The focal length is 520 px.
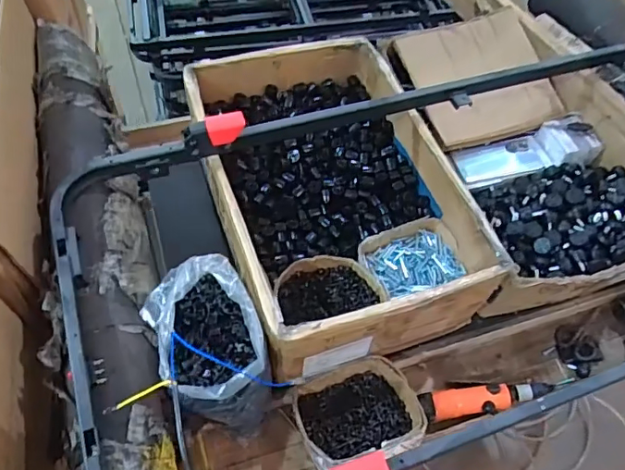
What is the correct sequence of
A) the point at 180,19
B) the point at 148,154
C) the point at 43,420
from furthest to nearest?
the point at 180,19
the point at 148,154
the point at 43,420

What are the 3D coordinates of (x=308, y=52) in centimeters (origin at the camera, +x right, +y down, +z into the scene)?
(-0.8, -33.2, 95.1)

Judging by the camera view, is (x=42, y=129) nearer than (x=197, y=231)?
Yes

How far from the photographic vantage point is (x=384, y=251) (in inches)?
33.80

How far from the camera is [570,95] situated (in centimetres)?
101.0

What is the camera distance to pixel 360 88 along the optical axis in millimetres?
1024

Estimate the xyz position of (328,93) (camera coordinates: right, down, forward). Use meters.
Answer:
(0.031, -0.268, 0.997)

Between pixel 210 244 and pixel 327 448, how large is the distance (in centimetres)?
45.0

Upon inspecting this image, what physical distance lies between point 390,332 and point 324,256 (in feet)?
0.53

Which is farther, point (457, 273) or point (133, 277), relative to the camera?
point (457, 273)

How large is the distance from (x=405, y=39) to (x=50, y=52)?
0.65 m

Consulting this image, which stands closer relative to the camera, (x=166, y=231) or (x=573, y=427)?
(x=166, y=231)

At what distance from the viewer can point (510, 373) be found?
85.8 centimetres

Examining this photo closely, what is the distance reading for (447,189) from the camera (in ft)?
2.71

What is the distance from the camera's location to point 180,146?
2.391 ft

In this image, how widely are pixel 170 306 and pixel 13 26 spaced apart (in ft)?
1.71

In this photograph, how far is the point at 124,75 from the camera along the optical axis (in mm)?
2016

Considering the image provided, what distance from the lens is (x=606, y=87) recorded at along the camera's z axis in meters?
0.95

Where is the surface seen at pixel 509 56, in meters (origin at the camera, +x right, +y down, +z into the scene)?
(0.385, -0.347, 1.021)

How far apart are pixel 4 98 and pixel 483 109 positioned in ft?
2.64

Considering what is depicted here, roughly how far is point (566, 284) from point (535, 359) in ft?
0.58

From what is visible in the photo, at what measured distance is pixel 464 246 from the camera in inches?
32.70

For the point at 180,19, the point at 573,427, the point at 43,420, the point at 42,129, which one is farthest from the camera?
the point at 180,19
